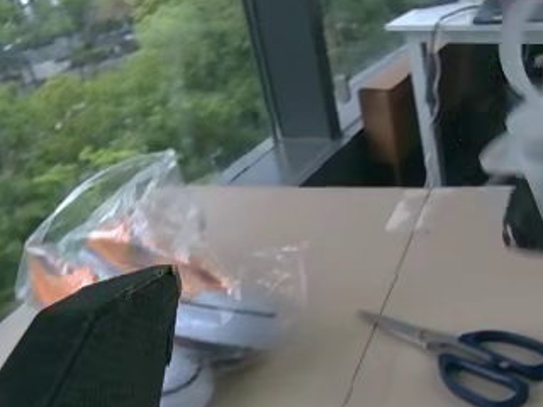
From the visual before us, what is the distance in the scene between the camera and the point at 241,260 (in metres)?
0.56

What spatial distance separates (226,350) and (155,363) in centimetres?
44.1

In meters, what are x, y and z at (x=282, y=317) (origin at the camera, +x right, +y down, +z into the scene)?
(0.009, 0.092, 0.534)

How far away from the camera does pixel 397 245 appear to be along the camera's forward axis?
26.28 inches

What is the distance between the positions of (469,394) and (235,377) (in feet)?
0.60

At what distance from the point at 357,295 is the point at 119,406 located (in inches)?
21.22

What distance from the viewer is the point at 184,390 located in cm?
48.4

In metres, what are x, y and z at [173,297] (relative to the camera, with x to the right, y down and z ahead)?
(-0.014, 0.014, 0.102)

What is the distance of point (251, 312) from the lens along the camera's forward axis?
516 mm

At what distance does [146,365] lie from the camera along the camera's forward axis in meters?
0.09

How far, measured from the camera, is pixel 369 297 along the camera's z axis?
598 millimetres

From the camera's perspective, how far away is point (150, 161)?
70.0cm

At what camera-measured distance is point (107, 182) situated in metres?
0.68

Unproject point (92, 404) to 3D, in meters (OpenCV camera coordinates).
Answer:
(-0.019, 0.021, 0.072)

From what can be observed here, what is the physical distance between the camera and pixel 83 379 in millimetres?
71

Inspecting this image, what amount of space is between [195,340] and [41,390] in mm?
447
